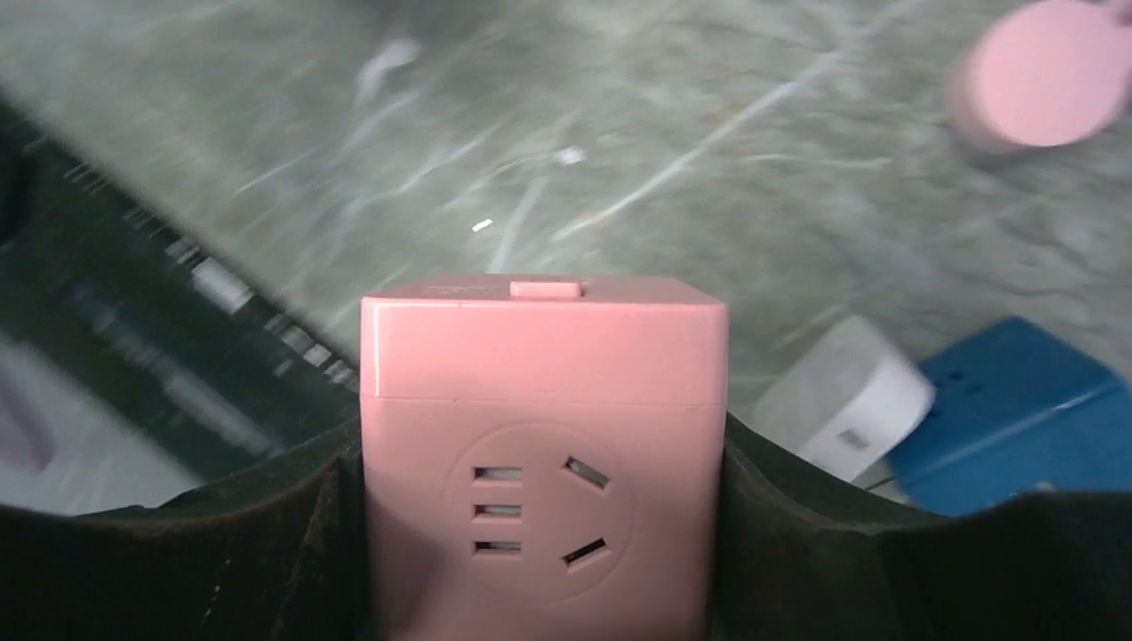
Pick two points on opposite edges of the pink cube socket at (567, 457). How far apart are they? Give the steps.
True span ≈ 5.9 cm
Endpoints: (363, 457), (721, 457)
Apparent span = 721 - 363 = 358 px
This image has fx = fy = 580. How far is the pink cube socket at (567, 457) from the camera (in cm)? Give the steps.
Depth = focal length × true span / apparent span = 580 × 5.9 / 358 = 9.6 cm
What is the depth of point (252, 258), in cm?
27.1
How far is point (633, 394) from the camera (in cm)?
9.4
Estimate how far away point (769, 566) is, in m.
0.07
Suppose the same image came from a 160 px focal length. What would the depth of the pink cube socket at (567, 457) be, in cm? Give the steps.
Depth = focal length × true span / apparent span = 160 × 5.9 / 358 = 2.6 cm
